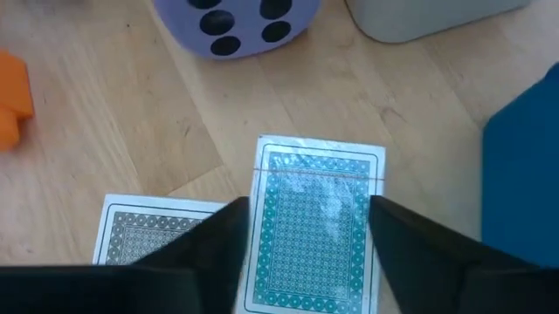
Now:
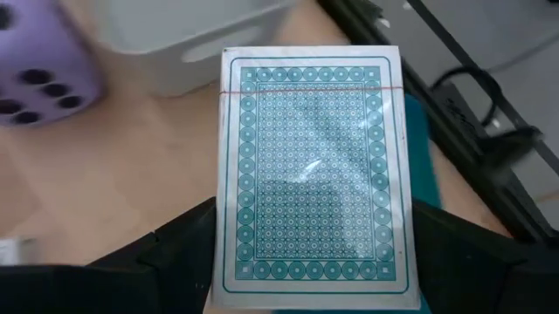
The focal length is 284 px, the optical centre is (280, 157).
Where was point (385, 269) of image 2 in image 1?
moved
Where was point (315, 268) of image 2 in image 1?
moved
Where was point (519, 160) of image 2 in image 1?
out of view
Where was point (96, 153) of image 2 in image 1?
[287, 105]
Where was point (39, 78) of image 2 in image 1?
out of view
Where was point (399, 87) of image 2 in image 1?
moved
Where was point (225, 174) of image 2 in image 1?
moved
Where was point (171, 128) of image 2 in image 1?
[383, 85]
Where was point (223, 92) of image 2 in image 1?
moved
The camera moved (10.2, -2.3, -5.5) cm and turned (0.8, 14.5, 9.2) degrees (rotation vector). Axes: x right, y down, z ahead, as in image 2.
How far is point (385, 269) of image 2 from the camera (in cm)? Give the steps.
Same point in image 1: it moved, so can't triangulate
Depth by eye ≈ 8.8 cm
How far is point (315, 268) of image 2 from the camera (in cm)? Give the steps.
Same point in image 1: it moved, so can't triangulate
Depth by eye ≈ 8.9 cm
